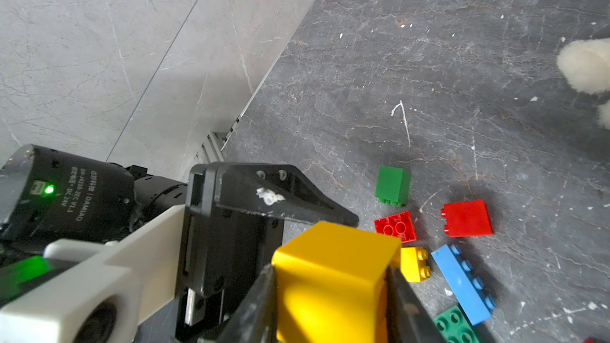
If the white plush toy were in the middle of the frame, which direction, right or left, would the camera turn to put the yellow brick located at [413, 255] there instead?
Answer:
Left.
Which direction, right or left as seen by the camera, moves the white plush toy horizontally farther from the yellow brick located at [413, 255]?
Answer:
Right.
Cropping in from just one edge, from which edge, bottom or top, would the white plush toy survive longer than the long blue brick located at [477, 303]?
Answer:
Bottom.
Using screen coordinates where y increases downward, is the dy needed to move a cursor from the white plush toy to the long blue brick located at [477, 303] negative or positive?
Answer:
Positive.
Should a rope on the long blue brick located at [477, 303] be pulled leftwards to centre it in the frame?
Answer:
Yes.
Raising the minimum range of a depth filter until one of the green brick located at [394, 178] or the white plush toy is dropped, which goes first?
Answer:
The white plush toy.
